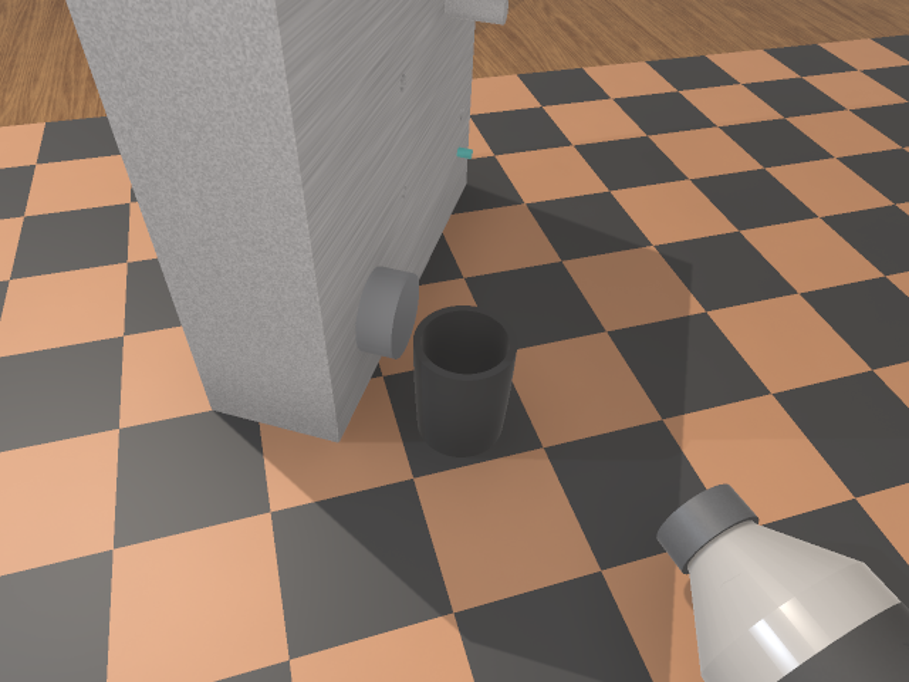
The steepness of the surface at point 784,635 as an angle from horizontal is 36°.
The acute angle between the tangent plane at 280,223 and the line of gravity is 0°.
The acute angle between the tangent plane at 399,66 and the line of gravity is 0°.
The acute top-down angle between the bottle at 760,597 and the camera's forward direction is 28°.
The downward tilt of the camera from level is 46°.
